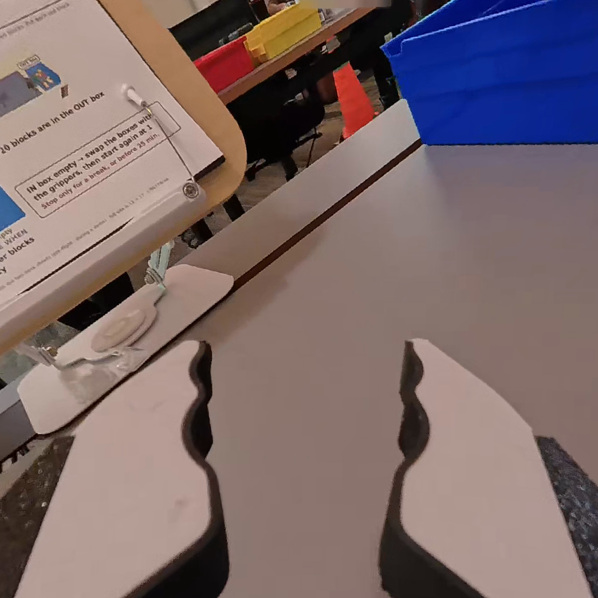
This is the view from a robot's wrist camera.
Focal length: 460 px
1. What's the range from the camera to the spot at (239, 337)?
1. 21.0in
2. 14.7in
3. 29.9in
2. 14.7in
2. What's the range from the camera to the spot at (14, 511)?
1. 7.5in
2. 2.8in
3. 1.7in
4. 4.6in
2. 2.8in
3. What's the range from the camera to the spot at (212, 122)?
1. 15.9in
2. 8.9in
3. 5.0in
1. 15.9in
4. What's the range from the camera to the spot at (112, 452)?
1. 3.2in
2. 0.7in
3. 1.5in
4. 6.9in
1. 3.2in
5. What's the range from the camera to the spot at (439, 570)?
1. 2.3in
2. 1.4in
1. 2.3in
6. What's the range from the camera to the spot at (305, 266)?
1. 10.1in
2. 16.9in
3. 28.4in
2. 16.9in
